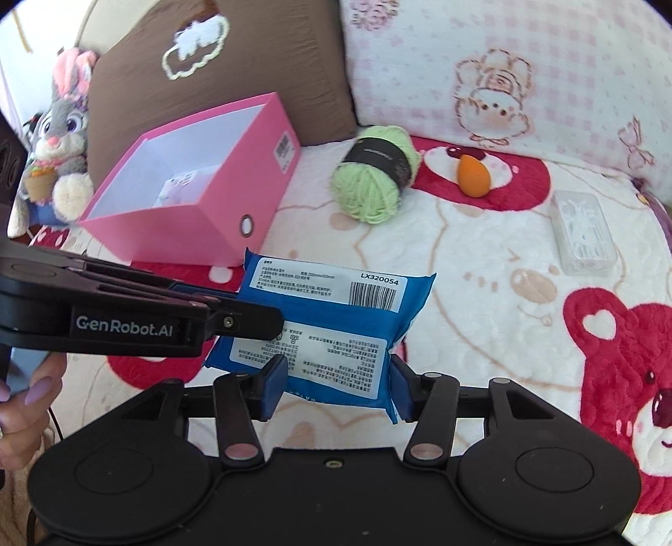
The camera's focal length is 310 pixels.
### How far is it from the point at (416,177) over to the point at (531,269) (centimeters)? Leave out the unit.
17.3

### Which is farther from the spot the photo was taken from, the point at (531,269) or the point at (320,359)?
point at (531,269)

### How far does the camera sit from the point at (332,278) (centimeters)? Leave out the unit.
15.1

